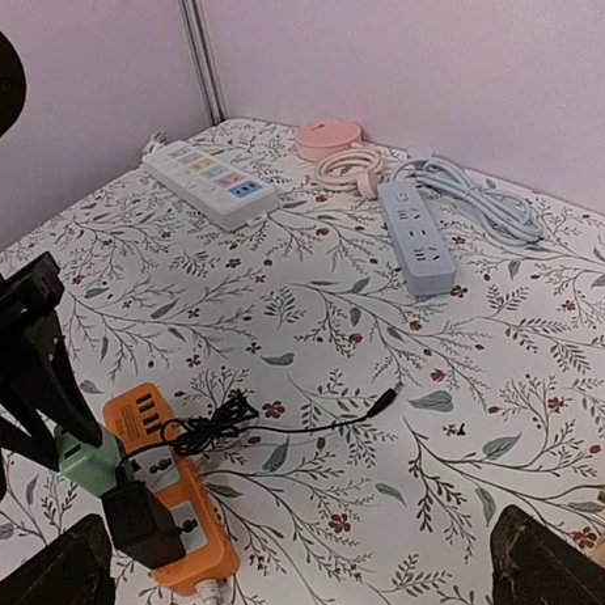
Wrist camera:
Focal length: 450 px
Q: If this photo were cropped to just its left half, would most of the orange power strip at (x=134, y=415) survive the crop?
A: Yes.
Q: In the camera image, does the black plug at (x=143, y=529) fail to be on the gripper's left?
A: No.
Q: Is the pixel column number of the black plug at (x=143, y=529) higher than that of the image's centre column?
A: No.
